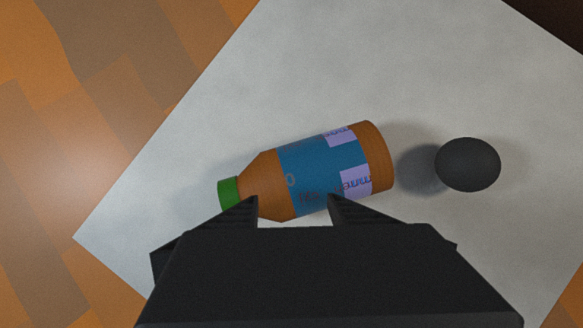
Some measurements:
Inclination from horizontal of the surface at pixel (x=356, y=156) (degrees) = 9
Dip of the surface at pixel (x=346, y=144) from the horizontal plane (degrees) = 31
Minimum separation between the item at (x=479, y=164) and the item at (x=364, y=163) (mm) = 42
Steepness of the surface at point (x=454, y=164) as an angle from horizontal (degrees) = 52
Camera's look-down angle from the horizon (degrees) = 87
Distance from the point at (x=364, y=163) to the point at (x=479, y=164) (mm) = 79
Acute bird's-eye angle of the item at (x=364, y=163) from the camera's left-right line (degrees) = 17
